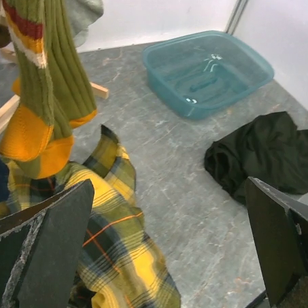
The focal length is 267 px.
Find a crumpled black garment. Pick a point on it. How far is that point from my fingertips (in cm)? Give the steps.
Where the fingertips would meet: at (169, 186), depth: about 14.9 cm
Crumpled black garment: at (266, 155), depth: about 58.5 cm
Ahead = object depth - fingertip depth = 58.5 - 14.9 = 43.6 cm
Right of the fingertips: about 21.1 cm
Down from the fingertips: about -1.3 cm
Distance = sqrt(ahead^2 + right^2 + down^2) = sqrt(43.6^2 + 21.1^2 + (-1.3)^2) = 48.5 cm
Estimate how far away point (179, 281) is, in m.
0.434
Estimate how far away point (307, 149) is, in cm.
65.9
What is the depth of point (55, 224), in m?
0.101
